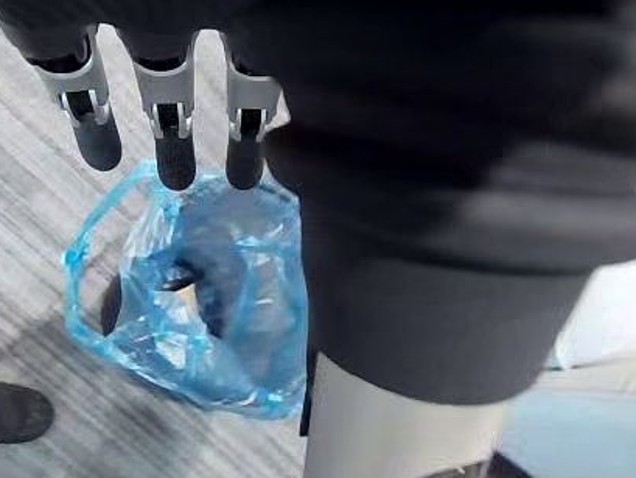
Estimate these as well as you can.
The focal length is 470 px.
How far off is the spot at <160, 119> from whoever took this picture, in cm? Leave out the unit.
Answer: 16.9
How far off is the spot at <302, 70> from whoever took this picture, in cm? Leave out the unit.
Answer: 5.8
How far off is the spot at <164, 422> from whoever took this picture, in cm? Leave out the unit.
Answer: 57.5
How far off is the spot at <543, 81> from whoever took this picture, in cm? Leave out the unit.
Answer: 5.0
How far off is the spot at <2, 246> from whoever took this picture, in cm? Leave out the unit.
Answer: 51.3
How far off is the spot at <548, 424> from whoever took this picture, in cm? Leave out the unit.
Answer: 67.2
